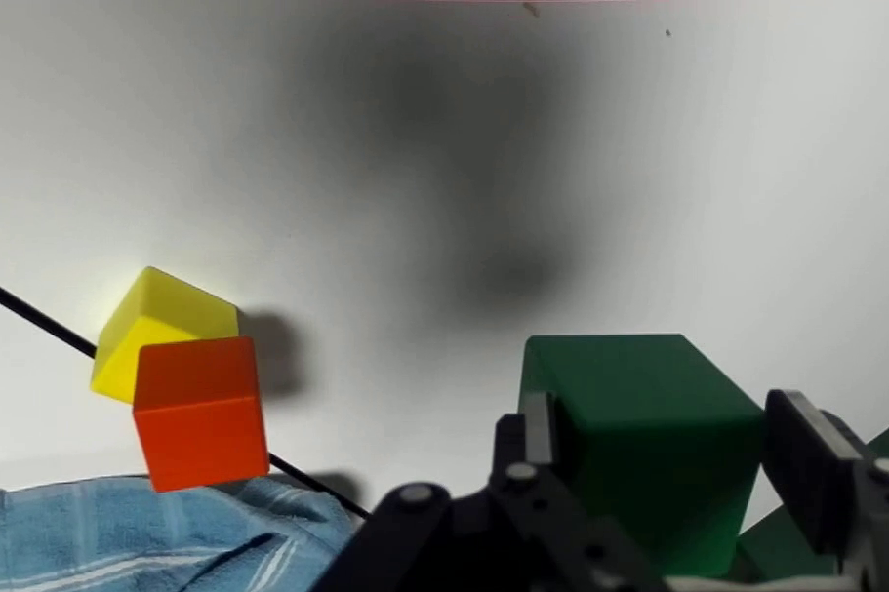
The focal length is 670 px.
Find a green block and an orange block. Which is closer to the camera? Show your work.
Green block: at (664, 430), depth ≈ 15.5 cm
Orange block: at (195, 396), depth ≈ 29.2 cm
Compare the depths: 15.5 < 29.2
Closer: green block
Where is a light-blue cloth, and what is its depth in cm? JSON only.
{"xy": [131, 583], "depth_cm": 40.1}
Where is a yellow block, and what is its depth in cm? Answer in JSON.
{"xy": [170, 313], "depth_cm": 32.5}
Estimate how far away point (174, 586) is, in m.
0.420
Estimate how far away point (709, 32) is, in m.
0.386
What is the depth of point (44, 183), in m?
0.309
